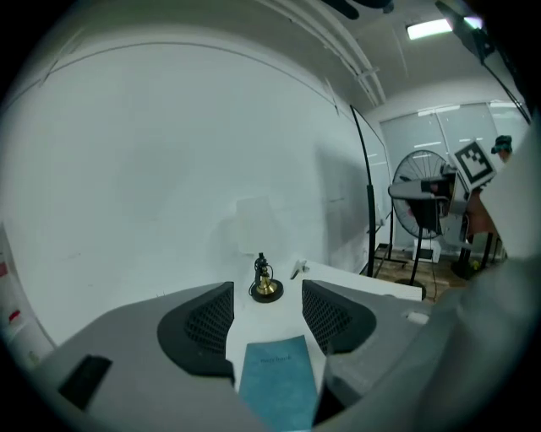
The spot at (x=366, y=206) is how far from the camera? 58.6 inches
I'd like the distance from the camera to the spot at (x=227, y=205). 19.7 inches
What's the as-the-crow-flies distance from the spot at (x=366, y=206) to the spot at (x=370, y=148)? 43.1 inches
